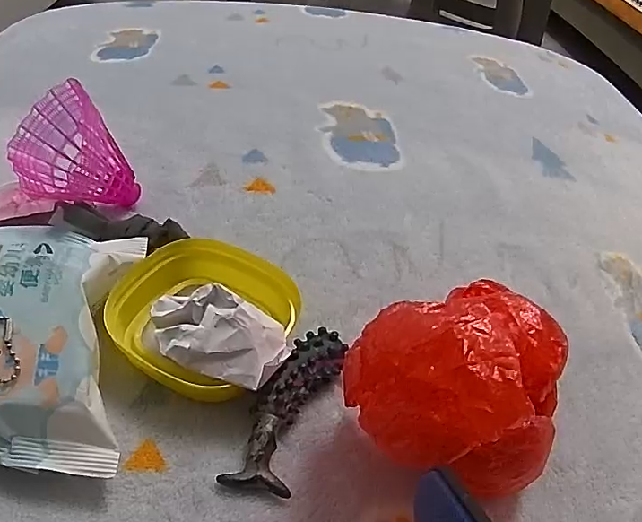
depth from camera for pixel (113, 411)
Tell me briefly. The distance between the lens and pixel (113, 411) is 7.6 inches.
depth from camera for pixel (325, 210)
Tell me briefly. The distance between the lens and pixel (325, 210) is 11.9 inches.
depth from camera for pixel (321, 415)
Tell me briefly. The distance between the lens and pixel (321, 415) is 8.1 inches.
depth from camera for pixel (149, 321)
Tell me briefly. The distance between the lens and pixel (149, 321) is 8.2 inches.
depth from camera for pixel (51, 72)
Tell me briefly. The distance between the lens and pixel (51, 72) is 15.8 inches.
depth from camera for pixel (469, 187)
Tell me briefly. The distance between the lens and pixel (469, 187) is 13.5 inches.
